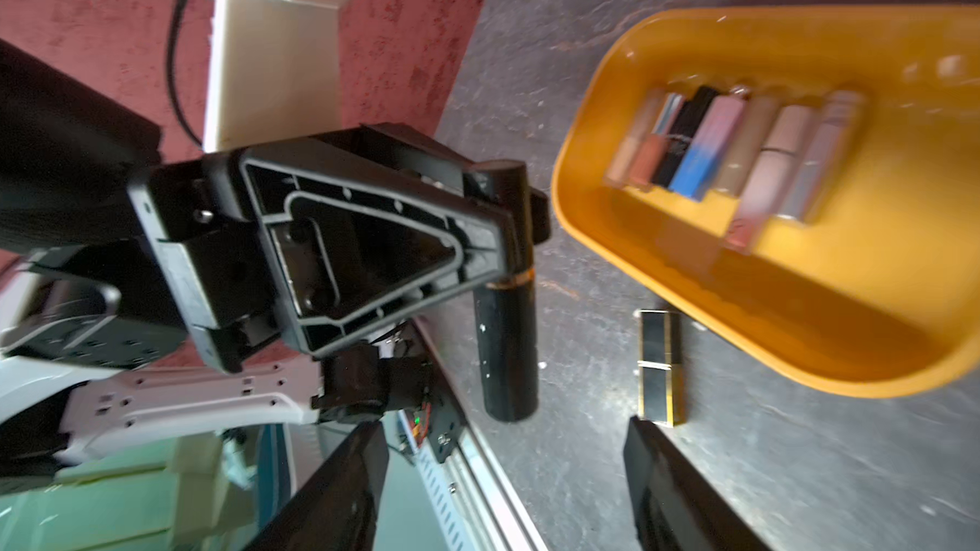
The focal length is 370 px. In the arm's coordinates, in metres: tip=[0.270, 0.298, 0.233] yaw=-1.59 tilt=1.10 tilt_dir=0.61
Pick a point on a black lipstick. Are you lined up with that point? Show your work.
Black lipstick: pixel (506, 347)
Spot straight below the gripper: (768, 406)
Offset right in the picture ~ -0.008 m
Offset up in the picture ~ 0.024 m
Picture right, in the arm's axes = (cos(yaw), sin(yaw)) = (cos(-1.59), sin(-1.59)) = (-0.019, -1.000)
Picture up, in the arm's axes = (-sin(yaw), cos(yaw)) = (1.000, -0.019)
Move = offset right * picture right + offset up * picture up = -0.008 * (-0.019, -1.000) + 0.024 * (1.000, -0.019) = (0.024, 0.008) m
Goal = tip + move = (0.270, 0.298) + (0.024, 0.008) = (0.294, 0.306) m
Distance to move = sqrt(0.024**2 + 0.008**2) = 0.025 m
Lined up (within 0.02 m)? 0.025 >= 0.02, so no
